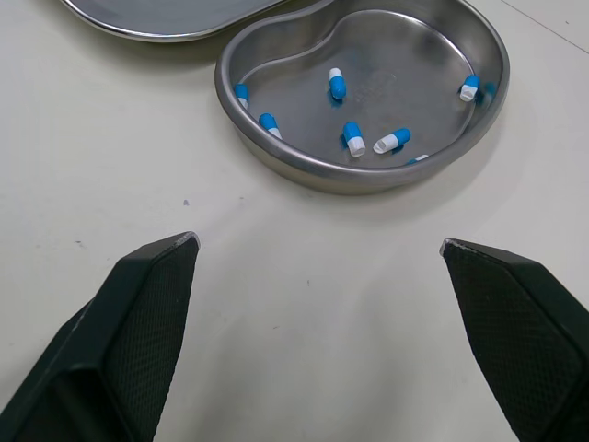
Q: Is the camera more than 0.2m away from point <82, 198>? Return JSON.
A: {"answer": false}
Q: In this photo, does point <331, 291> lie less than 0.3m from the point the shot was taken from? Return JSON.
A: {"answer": true}
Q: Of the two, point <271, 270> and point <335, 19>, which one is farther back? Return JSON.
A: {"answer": "point <335, 19>"}
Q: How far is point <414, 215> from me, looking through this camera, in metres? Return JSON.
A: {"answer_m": 0.167}
